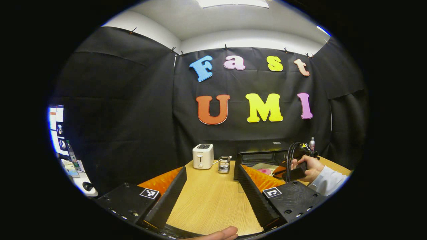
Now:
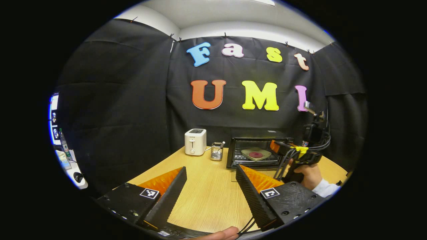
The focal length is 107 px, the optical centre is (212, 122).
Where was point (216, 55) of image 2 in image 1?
[218, 69]
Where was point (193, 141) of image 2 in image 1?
[200, 156]
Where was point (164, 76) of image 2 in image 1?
[170, 92]
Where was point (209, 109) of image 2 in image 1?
[215, 124]
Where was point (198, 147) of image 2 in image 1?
[206, 161]
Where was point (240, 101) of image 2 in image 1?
[245, 114]
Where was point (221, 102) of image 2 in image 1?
[226, 116]
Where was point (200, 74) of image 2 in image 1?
[205, 90]
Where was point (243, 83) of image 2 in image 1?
[246, 96]
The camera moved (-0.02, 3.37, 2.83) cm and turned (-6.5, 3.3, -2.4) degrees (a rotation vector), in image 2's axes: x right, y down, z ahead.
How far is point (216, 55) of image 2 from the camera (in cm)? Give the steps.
Match in image 1: (218, 69)
Lens distortion: too large to triangulate
Estimated depth ≈ 83.6 cm
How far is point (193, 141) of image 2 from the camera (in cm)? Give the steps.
Match in image 1: (200, 156)
Lens distortion: too large to triangulate
Estimated depth ≈ 59.7 cm
